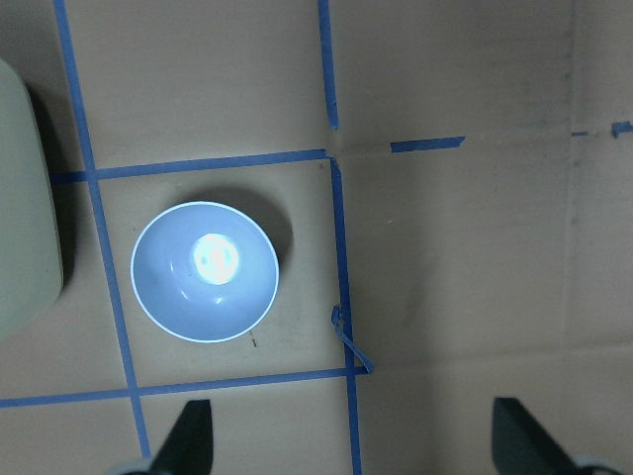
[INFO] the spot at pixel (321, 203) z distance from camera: 466 mm
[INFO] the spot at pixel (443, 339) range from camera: 504 mm
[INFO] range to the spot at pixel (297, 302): 491 mm
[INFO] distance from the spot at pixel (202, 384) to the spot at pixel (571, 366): 415 mm
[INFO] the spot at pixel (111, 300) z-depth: 484 mm
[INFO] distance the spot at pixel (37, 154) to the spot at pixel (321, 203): 268 mm
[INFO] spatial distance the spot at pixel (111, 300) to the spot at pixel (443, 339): 360 mm
